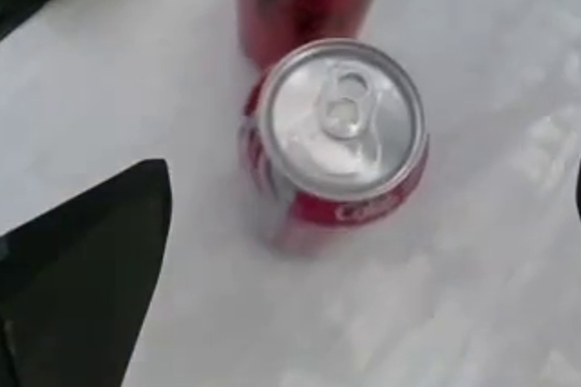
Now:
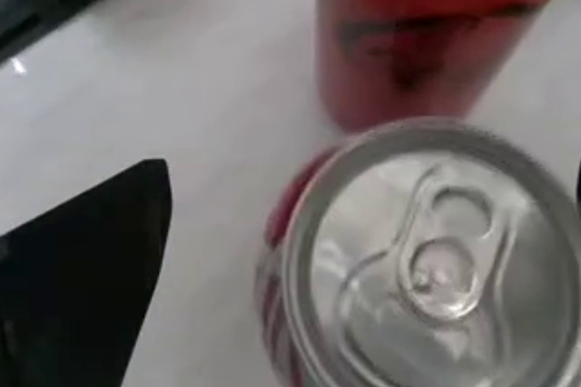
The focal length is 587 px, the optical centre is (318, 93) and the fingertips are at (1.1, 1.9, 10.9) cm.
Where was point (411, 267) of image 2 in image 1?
[327, 115]
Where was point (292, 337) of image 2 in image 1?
[268, 158]
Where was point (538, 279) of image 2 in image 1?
[393, 115]
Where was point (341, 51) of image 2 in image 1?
[258, 11]
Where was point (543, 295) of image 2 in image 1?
[397, 121]
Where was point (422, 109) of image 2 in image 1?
[318, 43]
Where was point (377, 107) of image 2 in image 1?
[287, 44]
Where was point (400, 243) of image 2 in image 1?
[319, 105]
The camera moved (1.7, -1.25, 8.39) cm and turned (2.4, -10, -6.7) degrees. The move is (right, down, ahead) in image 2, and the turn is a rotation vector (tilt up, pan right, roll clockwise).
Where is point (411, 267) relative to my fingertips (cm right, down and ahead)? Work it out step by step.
In image 1: (327, 115)
Lens distortion: small
With the camera's turn undone = (327, 115) rotated by (-2.4, 10, 6.7) degrees = (427, 147)
Disparity in y = 147 - 267 = -120 px
Pixels from centre = 147 - 93 = 54 px
Depth = (focal length * move down - pixels from centre * move ahead) / disparity = (587 * (-1.25) - 54 * 8.39) / (-120) = (-733.75 - 453.06) / (-120) = -1186.81 / (-120) = 9.9 cm
Right of the camera = (x - centre x) * depth / focal length = (411 - 318) * 9.9 / 587 = 1.6 cm
Down from the camera = (y - centre y) * depth / focal length = (267 - 93) * 9.9 / 587 = 2.9 cm
From the fingertips = (right, down, depth) - fingertips = (1.6, 2.9, 9.9) - (1.1, 1.9, 10.9) = (0.5, 1.0, -1.0) cm
Is that point where the fingertips would close? yes
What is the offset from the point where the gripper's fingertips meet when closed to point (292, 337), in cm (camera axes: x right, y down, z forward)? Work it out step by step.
In image 1: (268, 158)
Lens distortion: small
With the camera's turn undone = (268, 158) rotated by (-2.4, 10, 6.7) degrees = (362, 183)
Disparity in y = 183 - 337 = -154 px
Pixels from centre = 183 - 93 = 90 px
Depth = (focal length * move down - pixels from centre * move ahead) / disparity = (587 * (-1.25) - 90 * 8.39) / (-154) = (-733.75 - 755.1) / (-154) = -1488.85 / (-154) = 9.7 cm
Right of the camera = (x - centre x) * depth / focal length = (292 - 318) * 9.7 / 587 = -0.4 cm
Down from the camera = (y - centre y) * depth / focal length = (337 - 93) * 9.7 / 587 = 4.0 cm
From the fingertips = (right, down, depth) - fingertips = (-0.4, 4.0, 9.7) - (1.1, 1.9, 10.9) = (-1.5, 2.1, -1.2) cm
Is that point where the fingertips would close? maybe
